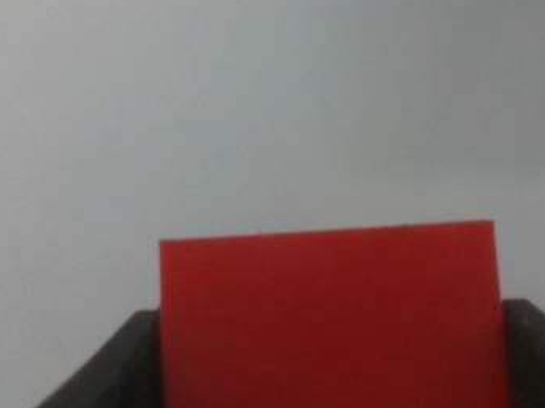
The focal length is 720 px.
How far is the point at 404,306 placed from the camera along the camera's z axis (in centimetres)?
10.4

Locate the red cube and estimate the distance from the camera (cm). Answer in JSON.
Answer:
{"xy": [331, 343], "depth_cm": 10.3}

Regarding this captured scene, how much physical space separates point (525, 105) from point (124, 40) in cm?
12.6

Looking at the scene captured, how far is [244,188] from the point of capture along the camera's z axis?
22.3cm

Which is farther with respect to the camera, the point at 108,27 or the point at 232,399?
the point at 108,27

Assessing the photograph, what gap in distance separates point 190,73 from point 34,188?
2.45 inches

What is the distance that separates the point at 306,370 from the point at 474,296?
0.027 m

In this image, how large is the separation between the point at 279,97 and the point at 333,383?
0.438 feet

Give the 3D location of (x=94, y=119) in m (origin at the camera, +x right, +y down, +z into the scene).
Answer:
(-0.056, -0.027, 0.231)

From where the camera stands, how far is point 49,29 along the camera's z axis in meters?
0.234

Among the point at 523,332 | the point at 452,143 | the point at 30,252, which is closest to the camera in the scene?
the point at 523,332

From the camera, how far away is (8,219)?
0.235 metres

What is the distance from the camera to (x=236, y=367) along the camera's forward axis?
103mm

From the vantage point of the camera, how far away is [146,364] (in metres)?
0.102

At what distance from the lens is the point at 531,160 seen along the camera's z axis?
20.9cm

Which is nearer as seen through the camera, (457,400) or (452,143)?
(457,400)

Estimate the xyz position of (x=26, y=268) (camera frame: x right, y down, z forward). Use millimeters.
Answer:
(-78, 20, 234)

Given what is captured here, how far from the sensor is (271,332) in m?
0.103
